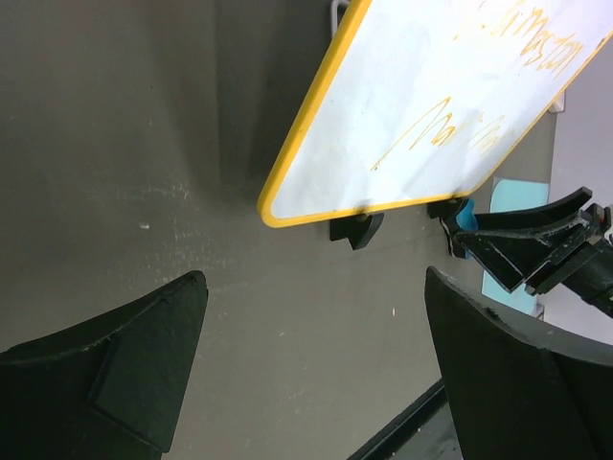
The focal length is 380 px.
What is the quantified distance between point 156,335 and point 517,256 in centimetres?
36.7

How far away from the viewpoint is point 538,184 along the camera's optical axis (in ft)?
2.187

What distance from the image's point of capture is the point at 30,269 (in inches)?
5.82

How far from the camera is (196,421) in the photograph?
21.3 centimetres

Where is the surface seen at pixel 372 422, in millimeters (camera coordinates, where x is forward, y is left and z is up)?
(353, -58, -182)

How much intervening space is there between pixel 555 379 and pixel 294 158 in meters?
0.129

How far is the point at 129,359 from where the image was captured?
0.289 feet

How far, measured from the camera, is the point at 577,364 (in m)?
0.066

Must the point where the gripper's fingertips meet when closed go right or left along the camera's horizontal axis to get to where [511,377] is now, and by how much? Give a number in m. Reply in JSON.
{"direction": "right", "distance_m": 0.044}

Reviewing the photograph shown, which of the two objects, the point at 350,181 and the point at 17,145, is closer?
the point at 17,145

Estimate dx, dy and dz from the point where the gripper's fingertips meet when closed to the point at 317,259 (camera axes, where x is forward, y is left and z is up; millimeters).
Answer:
(121, -3, -1)

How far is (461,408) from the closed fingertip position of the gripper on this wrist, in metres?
0.068

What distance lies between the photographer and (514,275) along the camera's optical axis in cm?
37.8

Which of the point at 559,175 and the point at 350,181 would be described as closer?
the point at 350,181

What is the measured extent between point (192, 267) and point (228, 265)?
2.3cm

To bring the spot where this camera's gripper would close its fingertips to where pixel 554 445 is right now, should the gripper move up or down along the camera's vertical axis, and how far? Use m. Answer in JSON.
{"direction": "down", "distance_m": 0.020}

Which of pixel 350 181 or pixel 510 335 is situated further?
pixel 350 181

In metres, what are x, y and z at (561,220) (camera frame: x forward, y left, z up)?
(0.352, -0.238, 0.009)

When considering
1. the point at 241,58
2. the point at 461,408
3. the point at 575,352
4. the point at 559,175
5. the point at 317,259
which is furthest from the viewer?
the point at 559,175

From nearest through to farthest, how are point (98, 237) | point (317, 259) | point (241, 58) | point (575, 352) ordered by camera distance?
1. point (575, 352)
2. point (98, 237)
3. point (241, 58)
4. point (317, 259)

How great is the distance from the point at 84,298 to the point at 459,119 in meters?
0.239

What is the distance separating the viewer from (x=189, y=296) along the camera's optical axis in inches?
4.99

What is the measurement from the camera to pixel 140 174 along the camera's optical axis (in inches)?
6.86

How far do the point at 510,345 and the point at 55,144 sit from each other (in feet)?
0.568

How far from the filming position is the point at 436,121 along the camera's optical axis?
22.9cm

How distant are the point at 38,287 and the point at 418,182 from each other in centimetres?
24.0

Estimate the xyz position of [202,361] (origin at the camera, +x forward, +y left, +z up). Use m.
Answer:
(0.211, 0.062, -0.074)
